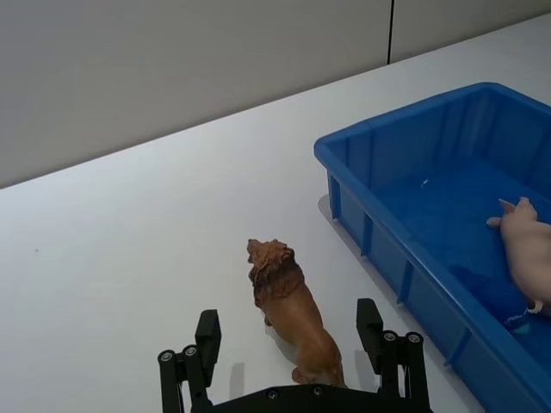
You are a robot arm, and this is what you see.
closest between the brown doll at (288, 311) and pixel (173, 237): The brown doll at (288, 311)
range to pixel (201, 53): 41 centimetres
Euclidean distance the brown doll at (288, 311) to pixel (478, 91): 25 centimetres
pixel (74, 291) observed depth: 28 centimetres
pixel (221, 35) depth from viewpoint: 41 centimetres
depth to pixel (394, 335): 16 centimetres
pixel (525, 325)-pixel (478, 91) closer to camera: Pixel (525, 325)
